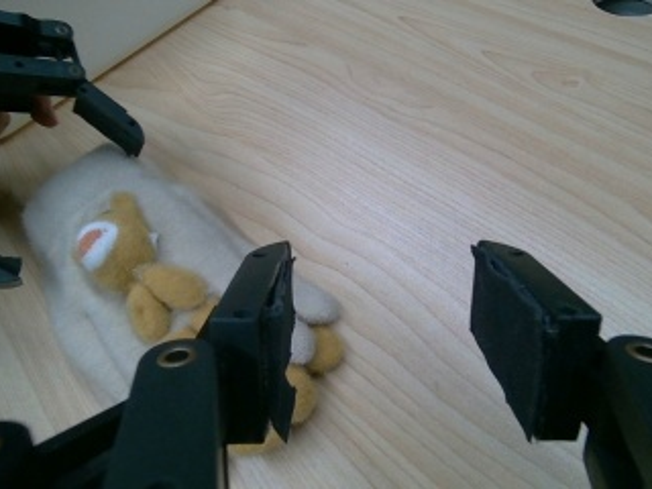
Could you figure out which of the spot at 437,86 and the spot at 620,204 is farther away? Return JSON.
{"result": "spot at 437,86"}

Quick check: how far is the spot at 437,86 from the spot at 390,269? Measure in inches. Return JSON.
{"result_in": 5.4}

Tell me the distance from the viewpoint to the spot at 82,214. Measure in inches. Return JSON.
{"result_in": 9.1}

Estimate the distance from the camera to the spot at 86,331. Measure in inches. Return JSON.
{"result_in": 8.2}

